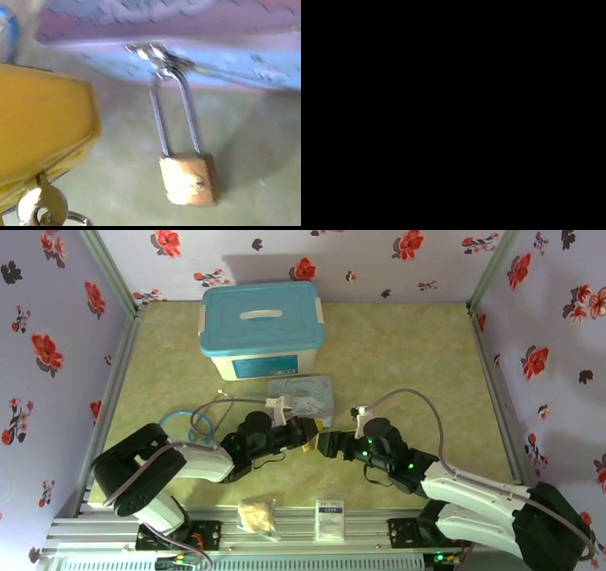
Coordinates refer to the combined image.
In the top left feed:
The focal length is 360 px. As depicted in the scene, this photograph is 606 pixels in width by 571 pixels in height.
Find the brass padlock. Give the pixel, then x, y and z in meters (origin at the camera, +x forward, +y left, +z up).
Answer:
(188, 179), at (0.191, -0.019, -0.034)

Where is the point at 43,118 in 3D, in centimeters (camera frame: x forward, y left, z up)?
(8.6, 2.5, -0.1)

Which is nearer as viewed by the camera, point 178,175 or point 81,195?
point 178,175

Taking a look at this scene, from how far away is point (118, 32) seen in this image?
171 mm

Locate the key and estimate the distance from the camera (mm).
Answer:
(40,209), 98 mm

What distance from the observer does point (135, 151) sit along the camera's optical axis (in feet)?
0.797

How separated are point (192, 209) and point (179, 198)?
0.013 m

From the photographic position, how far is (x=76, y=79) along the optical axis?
0.303 feet

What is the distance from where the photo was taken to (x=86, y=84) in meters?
0.094

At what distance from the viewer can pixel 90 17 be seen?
190 mm

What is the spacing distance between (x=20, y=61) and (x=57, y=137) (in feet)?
1.042

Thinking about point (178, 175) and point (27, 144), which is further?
point (178, 175)

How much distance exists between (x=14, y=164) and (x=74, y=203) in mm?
190

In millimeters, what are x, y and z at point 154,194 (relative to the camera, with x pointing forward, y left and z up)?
(224, -3, -49)

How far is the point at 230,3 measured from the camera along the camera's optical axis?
0.134 m

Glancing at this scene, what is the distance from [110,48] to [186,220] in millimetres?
103

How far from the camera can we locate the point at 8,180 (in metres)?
0.083

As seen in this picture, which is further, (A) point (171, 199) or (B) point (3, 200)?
(A) point (171, 199)

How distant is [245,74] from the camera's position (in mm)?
175
